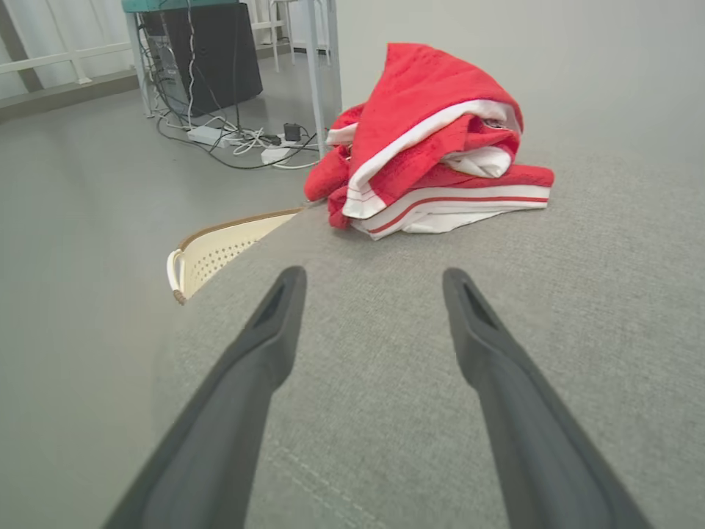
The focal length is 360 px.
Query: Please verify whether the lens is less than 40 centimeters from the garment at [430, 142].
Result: Yes.
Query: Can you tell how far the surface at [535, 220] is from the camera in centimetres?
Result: 25.5 centimeters.
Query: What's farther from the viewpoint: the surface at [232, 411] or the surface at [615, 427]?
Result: The surface at [615, 427].
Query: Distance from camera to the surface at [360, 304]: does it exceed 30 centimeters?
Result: No.
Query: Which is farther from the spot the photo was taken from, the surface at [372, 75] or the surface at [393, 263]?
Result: The surface at [372, 75].
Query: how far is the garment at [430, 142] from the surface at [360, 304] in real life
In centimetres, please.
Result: 12.2 centimeters.
